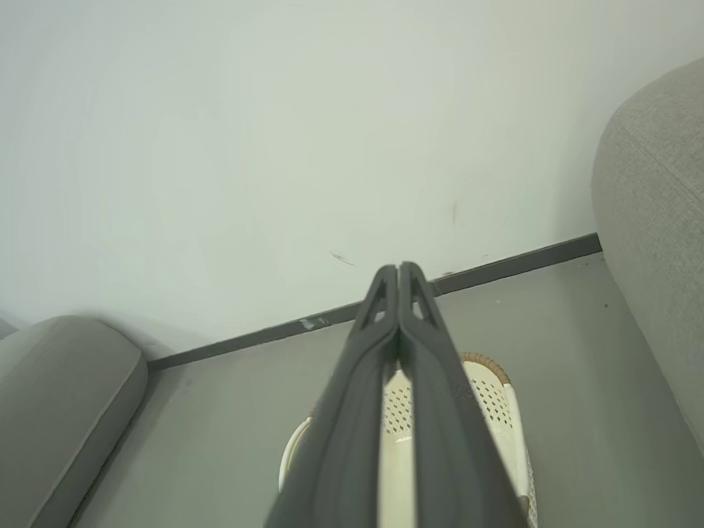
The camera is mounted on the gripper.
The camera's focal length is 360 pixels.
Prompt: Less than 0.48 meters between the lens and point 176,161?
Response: No

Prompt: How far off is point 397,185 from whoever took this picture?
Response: 59.5 centimeters

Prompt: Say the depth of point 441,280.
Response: 71.4 centimeters

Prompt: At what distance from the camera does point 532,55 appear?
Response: 42.8 centimeters

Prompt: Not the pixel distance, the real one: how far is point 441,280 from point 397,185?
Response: 22.7 centimeters

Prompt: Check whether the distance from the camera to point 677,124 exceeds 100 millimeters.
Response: Yes

